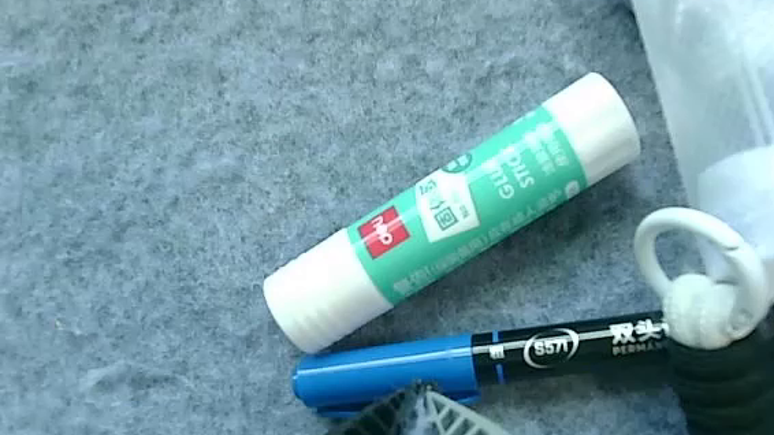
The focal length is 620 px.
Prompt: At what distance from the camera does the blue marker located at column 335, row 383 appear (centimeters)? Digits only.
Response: 13.3

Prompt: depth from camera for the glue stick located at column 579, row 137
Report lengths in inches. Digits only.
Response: 4.7

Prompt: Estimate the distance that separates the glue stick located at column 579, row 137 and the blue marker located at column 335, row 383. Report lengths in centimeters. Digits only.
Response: 7.1

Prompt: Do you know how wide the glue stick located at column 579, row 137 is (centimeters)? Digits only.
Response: 1.9

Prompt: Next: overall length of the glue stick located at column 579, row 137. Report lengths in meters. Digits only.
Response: 0.081

